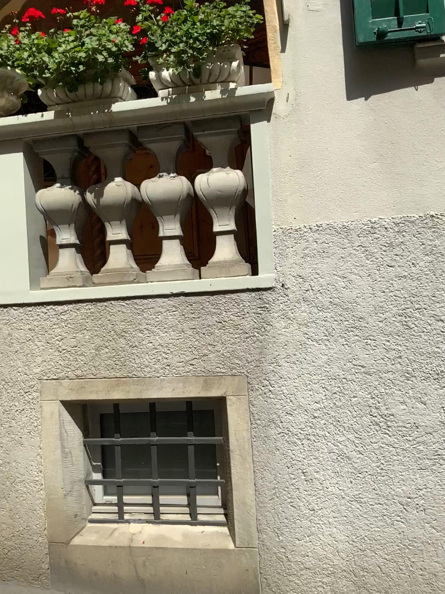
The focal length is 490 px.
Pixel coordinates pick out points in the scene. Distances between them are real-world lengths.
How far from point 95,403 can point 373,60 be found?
214 centimetres

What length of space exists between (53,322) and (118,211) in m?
0.65

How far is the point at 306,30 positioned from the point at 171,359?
1.66 m

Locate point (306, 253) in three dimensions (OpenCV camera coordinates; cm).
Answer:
(38, -20, 229)

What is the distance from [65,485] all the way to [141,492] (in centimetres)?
39

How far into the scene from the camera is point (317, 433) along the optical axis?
88.7 inches

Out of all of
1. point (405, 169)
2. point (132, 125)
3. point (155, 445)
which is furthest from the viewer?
point (155, 445)

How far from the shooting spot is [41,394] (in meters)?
2.47

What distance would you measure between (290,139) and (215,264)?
0.69 metres

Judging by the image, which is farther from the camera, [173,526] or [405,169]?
[173,526]

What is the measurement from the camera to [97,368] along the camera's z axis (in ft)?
7.99

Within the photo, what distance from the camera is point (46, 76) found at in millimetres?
2391

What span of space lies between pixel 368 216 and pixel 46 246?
161 centimetres

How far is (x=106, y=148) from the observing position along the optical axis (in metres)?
2.48

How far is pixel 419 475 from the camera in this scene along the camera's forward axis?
2176 millimetres

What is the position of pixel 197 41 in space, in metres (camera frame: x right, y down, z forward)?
(-0.12, -1.17, 2.28)

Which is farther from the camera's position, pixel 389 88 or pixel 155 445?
pixel 155 445

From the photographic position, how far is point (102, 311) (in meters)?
2.44

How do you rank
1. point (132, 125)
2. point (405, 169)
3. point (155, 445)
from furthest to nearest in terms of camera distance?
point (155, 445)
point (132, 125)
point (405, 169)

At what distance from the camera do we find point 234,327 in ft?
7.66

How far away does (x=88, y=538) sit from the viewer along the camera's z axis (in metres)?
2.44

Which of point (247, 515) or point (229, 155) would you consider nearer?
point (247, 515)

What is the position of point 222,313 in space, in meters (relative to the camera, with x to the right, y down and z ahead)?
(0.00, 0.09, 2.35)
